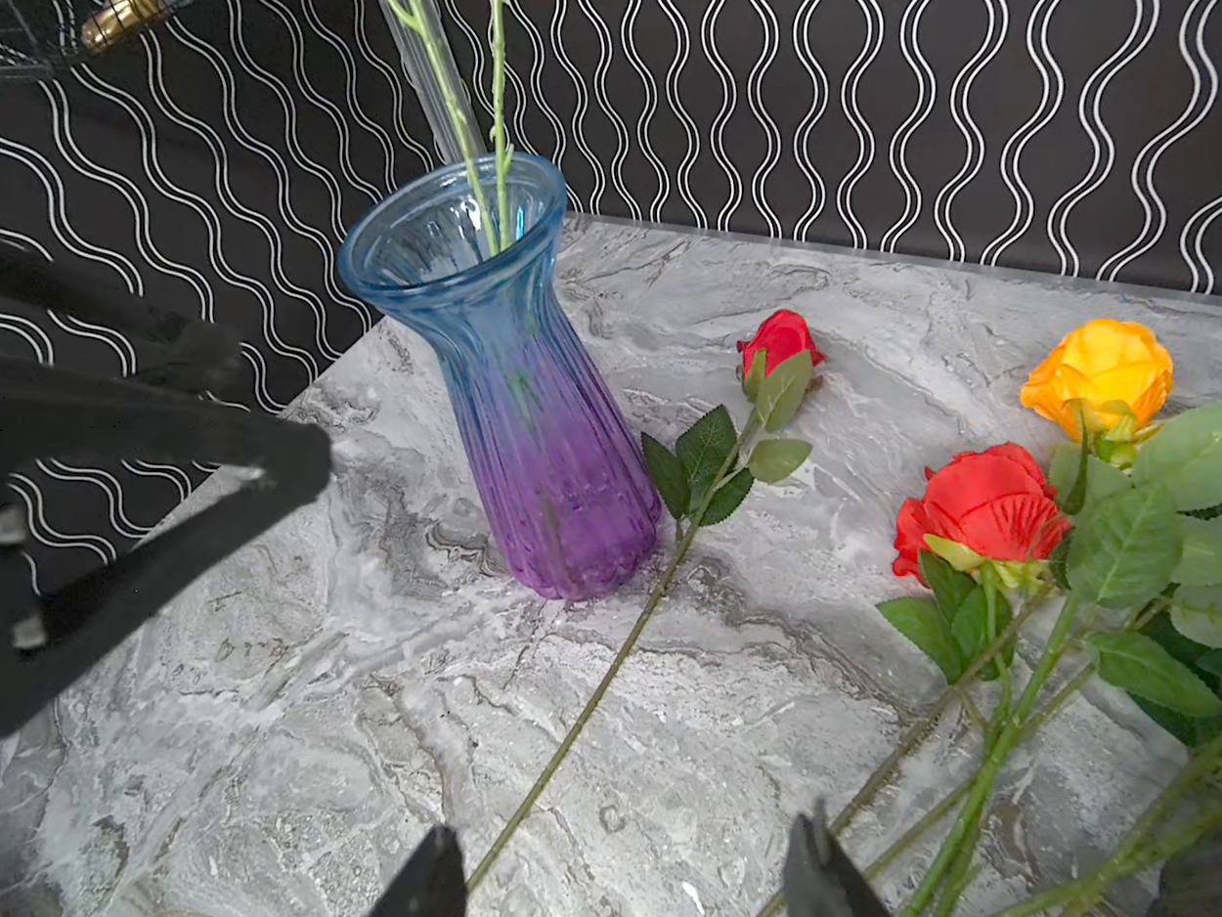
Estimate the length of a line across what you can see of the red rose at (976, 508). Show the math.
Physical span ≈ 5.1 cm
Opposite edges: (968, 452), (984, 559)
Span in the image = √((984 − 968)² + (559 − 452)²) = 108 px
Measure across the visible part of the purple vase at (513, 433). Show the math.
Physical span ≈ 22.0 cm
Opposite edges: (436, 171), (562, 597)
Span in the image = √((562 − 436)² + (597 − 171)²) = 444 px
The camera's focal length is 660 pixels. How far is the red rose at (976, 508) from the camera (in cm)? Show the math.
Depth = focal length × physical span / span in the image = 660 × 5.1 / 108 = 31.2 cm
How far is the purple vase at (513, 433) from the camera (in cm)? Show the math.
Depth = focal length × physical span / span in the image = 660 × 22.0 / 444 = 32.7 cm
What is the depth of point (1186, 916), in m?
0.227
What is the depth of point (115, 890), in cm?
36.3
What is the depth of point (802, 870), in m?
0.086
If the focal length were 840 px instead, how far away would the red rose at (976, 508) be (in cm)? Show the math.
Depth = focal length × physical span / span in the image = 840 × 5.1 / 108 = 39.7 cm
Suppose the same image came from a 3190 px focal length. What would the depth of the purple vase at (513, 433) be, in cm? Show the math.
Depth = focal length × physical span / span in the image = 3190 × 22.0 / 444 = 158.1 cm
